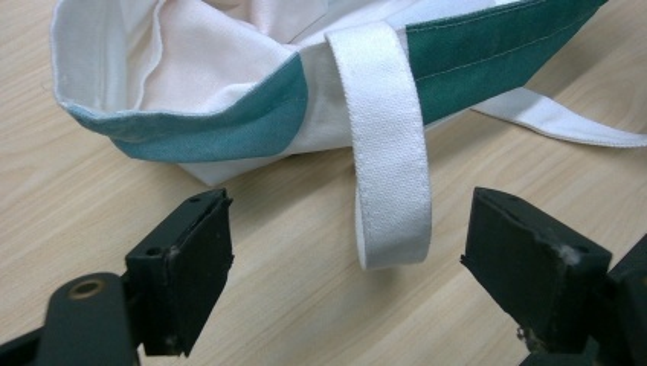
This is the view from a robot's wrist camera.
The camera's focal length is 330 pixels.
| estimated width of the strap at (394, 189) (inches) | 0.9 |
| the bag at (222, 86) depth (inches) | 7.0 |
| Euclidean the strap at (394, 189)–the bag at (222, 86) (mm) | 119 |
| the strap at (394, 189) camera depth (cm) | 10.4 |
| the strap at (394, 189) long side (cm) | 8.4 |
